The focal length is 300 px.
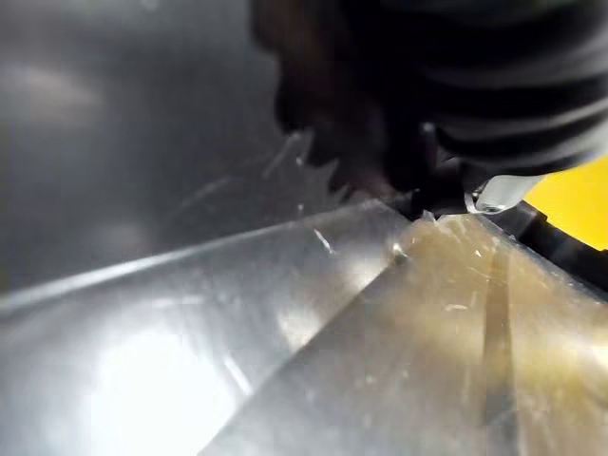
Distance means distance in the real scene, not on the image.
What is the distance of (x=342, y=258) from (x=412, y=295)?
0.036m

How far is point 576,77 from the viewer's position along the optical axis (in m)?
0.074

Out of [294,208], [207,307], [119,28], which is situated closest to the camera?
[119,28]

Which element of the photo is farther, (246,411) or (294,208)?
(294,208)

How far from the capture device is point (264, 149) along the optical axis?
8.7 cm

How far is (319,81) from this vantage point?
0.092 meters

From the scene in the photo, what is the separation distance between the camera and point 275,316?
8.5cm

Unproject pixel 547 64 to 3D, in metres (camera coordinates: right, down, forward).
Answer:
(0.059, -0.045, 0.074)

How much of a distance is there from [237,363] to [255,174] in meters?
0.053

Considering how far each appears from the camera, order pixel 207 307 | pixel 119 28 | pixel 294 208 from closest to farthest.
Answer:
pixel 119 28 → pixel 207 307 → pixel 294 208

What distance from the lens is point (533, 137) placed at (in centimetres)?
9.1

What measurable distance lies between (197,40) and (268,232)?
57 mm

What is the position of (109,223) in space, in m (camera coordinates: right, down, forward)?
(-0.044, -0.005, 0.065)

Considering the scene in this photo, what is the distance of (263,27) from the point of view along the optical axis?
7.2cm

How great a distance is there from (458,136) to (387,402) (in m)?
0.092

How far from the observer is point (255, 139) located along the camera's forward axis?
8.4 cm

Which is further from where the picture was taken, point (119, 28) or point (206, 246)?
point (206, 246)

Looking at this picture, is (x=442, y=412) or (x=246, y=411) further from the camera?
(x=442, y=412)

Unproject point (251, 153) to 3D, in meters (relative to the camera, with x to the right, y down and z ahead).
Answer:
(-0.017, -0.026, 0.085)

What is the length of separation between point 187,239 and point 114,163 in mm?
26

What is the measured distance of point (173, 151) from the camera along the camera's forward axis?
0.069 metres

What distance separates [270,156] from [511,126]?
0.244 feet

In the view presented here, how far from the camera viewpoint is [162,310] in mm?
70
